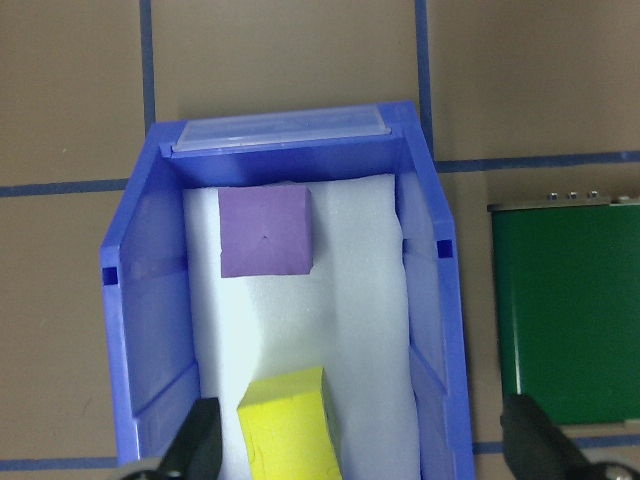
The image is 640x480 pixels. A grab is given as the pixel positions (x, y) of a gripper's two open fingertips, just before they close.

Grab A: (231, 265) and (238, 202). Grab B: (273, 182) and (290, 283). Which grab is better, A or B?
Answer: B

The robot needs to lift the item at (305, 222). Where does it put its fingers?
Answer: [[214, 235], [327, 232]]

